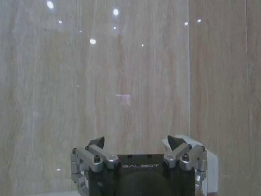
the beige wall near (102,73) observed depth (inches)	21.6
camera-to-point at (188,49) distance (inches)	23.9
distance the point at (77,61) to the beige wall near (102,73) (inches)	4.2
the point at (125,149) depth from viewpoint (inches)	20.6
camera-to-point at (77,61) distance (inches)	20.8
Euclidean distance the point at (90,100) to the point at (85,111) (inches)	1.5
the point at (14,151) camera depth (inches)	18.8
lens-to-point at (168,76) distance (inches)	23.0
